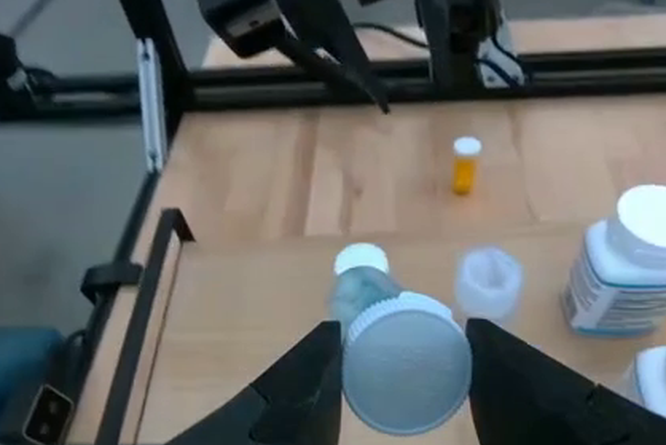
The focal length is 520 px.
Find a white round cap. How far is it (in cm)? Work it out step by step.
Position in the image: (407, 358)
Opposite edges: (407, 292), (407, 434)
Size in the image = 434 - 292 = 142 px
True size ≈ 2.7 cm
Depth = focal length * true size / size in the image = 520 * 2.7 / 142 = 9.9 cm
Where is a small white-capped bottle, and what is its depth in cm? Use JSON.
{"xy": [633, 275], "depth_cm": 24.0}
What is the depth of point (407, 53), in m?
0.687
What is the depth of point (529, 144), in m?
0.591
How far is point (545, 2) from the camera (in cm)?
232.8
